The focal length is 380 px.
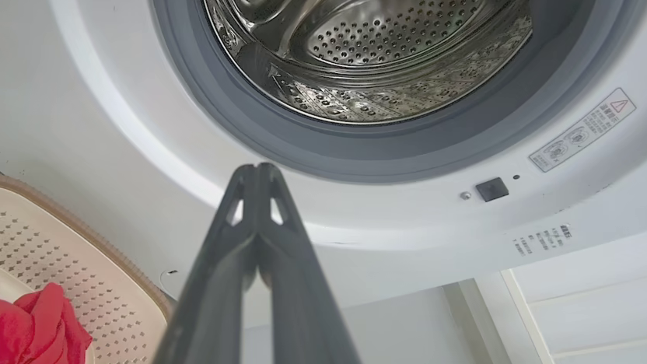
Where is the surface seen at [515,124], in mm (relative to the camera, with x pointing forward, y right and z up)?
(331, 153, 47)

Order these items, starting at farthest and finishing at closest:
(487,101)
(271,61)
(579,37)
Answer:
(271,61) → (487,101) → (579,37)

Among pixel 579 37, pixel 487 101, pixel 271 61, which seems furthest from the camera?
pixel 271 61

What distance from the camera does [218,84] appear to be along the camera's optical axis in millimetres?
336

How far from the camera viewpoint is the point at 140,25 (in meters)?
0.297

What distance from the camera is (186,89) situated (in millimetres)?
337

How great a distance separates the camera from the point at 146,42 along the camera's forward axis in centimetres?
30.7

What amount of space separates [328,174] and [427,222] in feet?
0.380

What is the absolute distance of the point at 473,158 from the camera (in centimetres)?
35.8

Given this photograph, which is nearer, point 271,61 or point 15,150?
point 15,150

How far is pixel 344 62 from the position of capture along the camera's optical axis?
28.18 inches

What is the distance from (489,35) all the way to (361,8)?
8.40 inches

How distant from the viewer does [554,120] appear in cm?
32.9

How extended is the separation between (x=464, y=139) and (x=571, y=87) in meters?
0.084

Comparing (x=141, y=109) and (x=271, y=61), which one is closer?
(x=141, y=109)

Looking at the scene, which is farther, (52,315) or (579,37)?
(52,315)

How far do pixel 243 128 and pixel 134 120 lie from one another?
11.1 cm

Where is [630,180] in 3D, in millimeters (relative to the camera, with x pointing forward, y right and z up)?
(337, 243, 2)

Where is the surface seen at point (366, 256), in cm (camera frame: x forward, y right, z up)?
(43.3, 4.5, -7.9)

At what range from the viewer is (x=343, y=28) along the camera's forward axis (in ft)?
2.237

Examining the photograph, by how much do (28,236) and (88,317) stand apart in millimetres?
130

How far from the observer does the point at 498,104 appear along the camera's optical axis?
1.131ft

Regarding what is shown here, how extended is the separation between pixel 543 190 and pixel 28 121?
505mm
